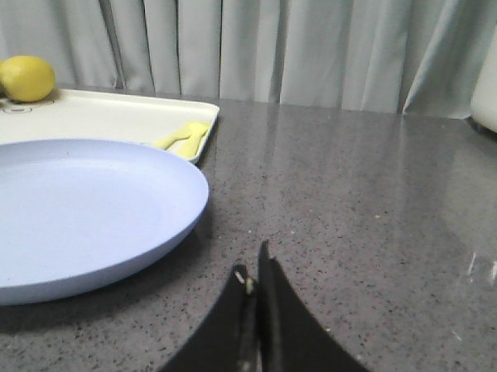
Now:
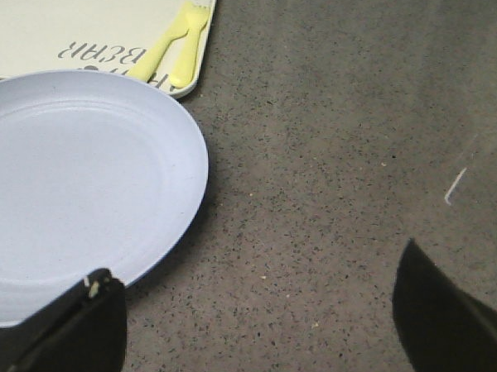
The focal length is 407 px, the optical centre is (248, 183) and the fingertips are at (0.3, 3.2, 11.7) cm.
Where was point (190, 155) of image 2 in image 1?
[191, 192]
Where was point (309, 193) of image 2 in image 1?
[307, 232]
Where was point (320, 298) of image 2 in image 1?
[329, 309]
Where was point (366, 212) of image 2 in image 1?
[367, 247]
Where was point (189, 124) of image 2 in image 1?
[194, 173]
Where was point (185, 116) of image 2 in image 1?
[192, 168]
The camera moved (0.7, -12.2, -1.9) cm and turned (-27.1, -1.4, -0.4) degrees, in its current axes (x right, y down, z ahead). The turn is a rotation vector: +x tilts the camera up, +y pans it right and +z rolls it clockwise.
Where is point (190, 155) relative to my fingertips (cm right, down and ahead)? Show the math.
Match in image 1: (191, 192)
Lens distortion: small
Without the rotation = (191, 192) rotated by (27.1, 1.4, 0.4) degrees = (196, -14)
Parallax in y = -14 - 155 = -169 px
Pixels from centre = -14 - 183 = -197 px
Depth = (focal length * move down - pixels from centre * move ahead) / parallax = (407 * (-12.2) - (-197) * (-1.9)) / (-169) = (-4965.4 - 374.3) / (-169) = -5339.7 / (-169) = 31.6 cm
Right of the camera = (x - centre x) * depth / focal length = (190 - 248) * 31.6 / 407 = -4.5 cm
Down from the camera = (y - centre y) * depth / focal length = (155 - 183) * 31.6 / 407 = -2.2 cm
Offset = (right, down, depth) - fingertips = (-4.5, -2.2, 31.6) - (0.3, 3.2, 11.7) = (-4.8, -5.4, 19.9) cm
Between the fingers? no
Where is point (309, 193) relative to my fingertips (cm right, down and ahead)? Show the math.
Match in image 1: (307, 232)
Lens distortion: small
Without the rotation = (307, 232) rotated by (27.1, 1.4, 0.4) degrees = (321, 33)
Parallax in y = 33 - 193 = -160 px
Pixels from centre = 33 - 183 = -150 px
Depth = (focal length * move down - pixels from centre * move ahead) / parallax = (407 * (-12.2) - (-150) * (-1.9)) / (-160) = (-4965.4 - 285) / (-160) = -5250.4 / (-160) = 32.8 cm
Right of the camera = (x - centre x) * depth / focal length = (309 - 248) * 32.8 / 407 = 4.9 cm
Down from the camera = (y - centre y) * depth / focal length = (193 - 183) * 32.8 / 407 = 0.8 cm
Offset = (right, down, depth) - fingertips = (4.9, 0.8, 32.8) - (0.3, 3.2, 11.7) = (4.6, -2.4, 21.1) cm
Between the fingers? no
